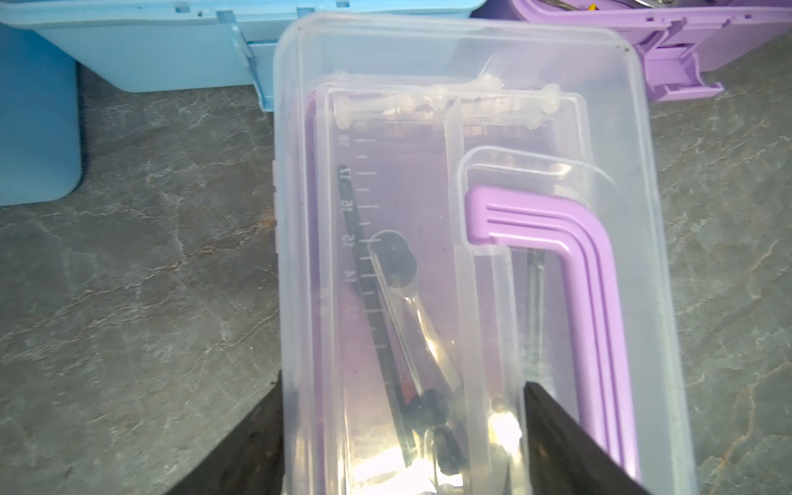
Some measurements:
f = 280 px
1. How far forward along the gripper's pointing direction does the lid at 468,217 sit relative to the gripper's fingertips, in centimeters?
2.9 cm
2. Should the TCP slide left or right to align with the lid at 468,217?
right
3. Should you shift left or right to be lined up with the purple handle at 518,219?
right
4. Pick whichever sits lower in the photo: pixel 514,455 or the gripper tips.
pixel 514,455
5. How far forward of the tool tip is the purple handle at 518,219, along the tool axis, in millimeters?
28 mm
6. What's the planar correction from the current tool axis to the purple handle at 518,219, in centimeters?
right: 4.2 cm, then up: 5.2 cm
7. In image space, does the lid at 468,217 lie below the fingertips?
no
